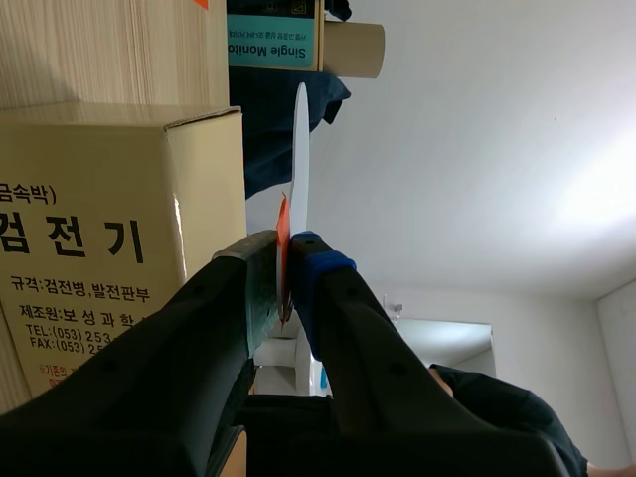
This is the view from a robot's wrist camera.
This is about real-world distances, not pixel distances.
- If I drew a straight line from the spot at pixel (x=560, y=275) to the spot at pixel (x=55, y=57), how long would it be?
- Estimated: 2476 mm.
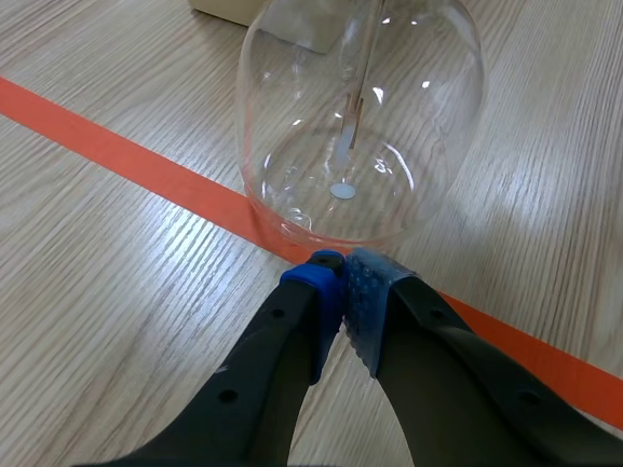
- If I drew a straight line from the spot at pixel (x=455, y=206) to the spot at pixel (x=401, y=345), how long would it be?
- Estimated: 130 mm.
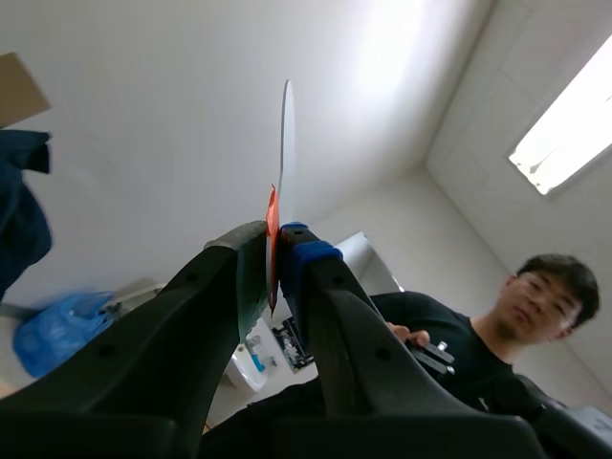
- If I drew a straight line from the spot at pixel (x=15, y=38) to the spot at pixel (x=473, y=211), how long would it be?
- Estimated: 2386 mm.
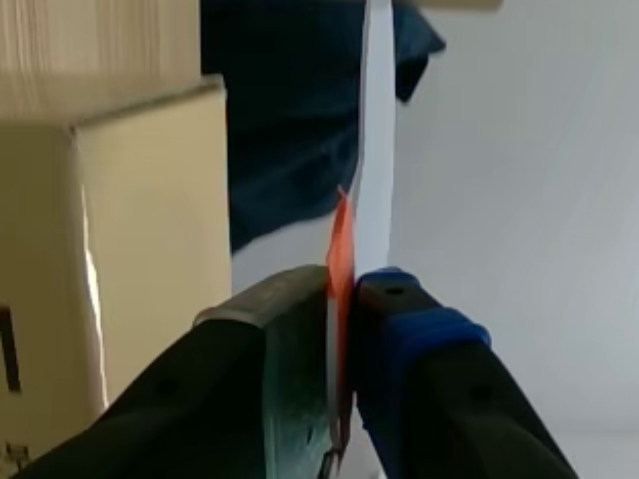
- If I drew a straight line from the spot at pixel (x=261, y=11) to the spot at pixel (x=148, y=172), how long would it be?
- Estimated: 390 mm.
